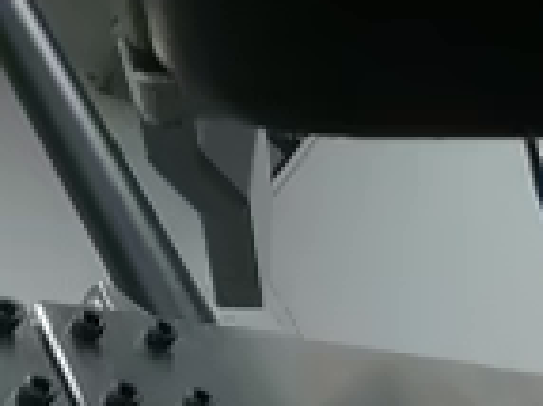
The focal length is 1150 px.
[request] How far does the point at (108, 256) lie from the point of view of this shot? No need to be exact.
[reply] Roughly 50 centimetres.
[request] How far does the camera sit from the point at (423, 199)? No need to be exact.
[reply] Close to 175 centimetres.
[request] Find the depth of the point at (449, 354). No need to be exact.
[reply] It's 167 centimetres away.
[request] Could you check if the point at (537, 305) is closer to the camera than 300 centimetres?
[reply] yes
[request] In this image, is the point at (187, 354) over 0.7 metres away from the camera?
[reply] no
